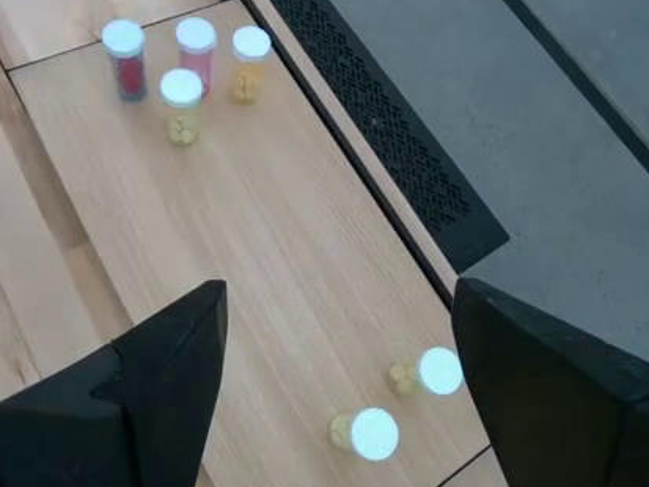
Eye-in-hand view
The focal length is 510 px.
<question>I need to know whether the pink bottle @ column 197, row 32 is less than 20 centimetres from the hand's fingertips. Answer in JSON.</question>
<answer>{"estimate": false}</answer>
